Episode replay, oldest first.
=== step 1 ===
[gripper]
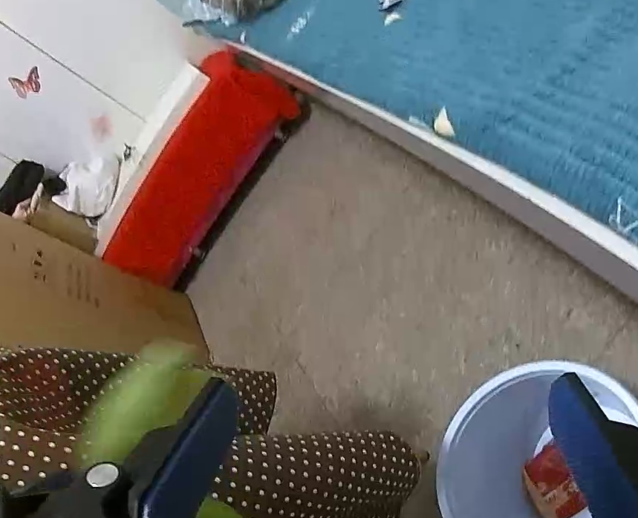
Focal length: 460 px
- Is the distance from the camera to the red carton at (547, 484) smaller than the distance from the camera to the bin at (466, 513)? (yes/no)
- no
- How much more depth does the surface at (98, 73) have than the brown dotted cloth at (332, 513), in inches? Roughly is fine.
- Close to 42 inches.
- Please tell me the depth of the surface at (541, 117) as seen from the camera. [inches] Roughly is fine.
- About 14 inches.
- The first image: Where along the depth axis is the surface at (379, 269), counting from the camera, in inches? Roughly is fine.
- Approximately 40 inches.
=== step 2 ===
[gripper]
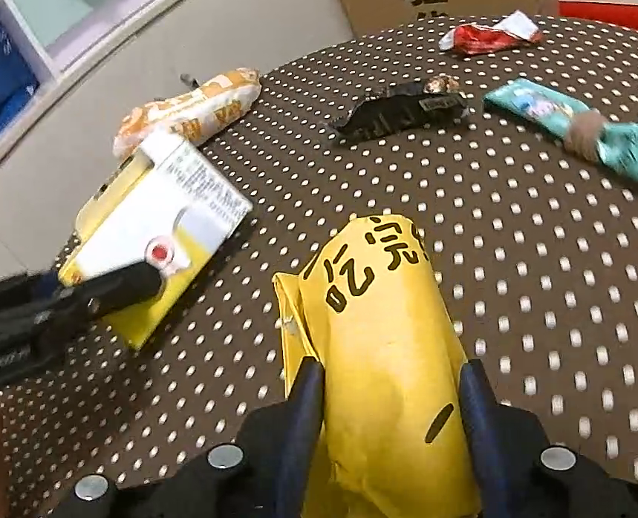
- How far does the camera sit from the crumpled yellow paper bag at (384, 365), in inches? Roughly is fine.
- Looks like 4 inches.
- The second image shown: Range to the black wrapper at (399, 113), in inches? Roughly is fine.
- Maybe 10 inches.
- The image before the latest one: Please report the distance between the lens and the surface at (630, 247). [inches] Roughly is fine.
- Maybe 11 inches.
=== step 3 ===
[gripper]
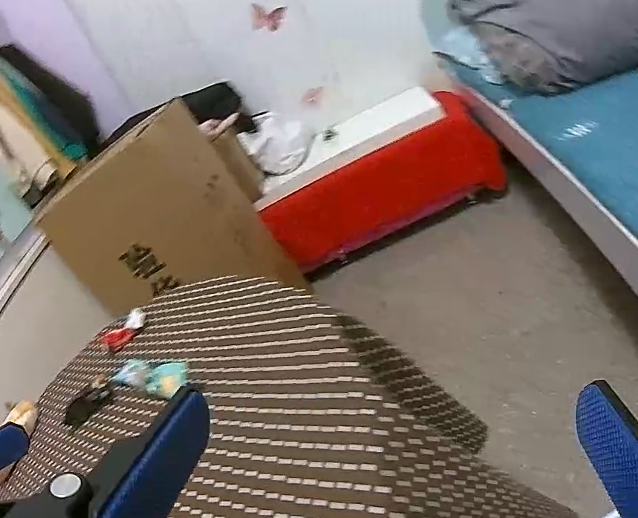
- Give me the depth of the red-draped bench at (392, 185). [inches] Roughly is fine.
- Maybe 57 inches.
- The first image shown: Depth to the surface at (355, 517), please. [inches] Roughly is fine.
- Estimated at 15 inches.
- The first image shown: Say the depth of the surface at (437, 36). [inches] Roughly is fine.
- The depth is 20 inches.
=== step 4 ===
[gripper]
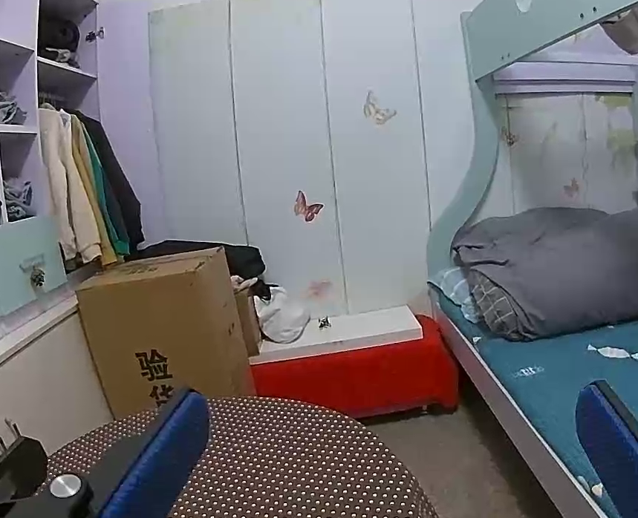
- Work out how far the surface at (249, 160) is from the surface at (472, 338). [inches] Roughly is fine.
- About 45 inches, straight-line.
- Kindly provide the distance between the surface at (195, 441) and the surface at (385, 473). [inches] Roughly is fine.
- Somewhere around 18 inches.
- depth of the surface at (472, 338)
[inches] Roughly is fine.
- It's 58 inches away.
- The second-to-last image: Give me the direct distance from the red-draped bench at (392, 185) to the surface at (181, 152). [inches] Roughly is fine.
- Best guess: 26 inches.
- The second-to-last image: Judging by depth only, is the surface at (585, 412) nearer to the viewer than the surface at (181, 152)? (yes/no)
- yes
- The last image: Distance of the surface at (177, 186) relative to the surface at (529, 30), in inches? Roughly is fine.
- ~59 inches
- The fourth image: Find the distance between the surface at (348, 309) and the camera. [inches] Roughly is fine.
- That's 80 inches.
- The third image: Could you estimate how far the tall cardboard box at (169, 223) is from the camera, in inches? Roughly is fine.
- 44 inches, roughly.
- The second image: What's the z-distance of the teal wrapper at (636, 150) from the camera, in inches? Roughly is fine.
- It's roughly 6 inches from the lens.
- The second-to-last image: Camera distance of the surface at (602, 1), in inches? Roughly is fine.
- Approximately 33 inches.
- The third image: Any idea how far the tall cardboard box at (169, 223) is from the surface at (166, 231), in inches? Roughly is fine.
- I get 1 inch.
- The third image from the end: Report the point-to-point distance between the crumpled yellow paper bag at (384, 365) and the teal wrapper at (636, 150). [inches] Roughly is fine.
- Roughly 6 inches.
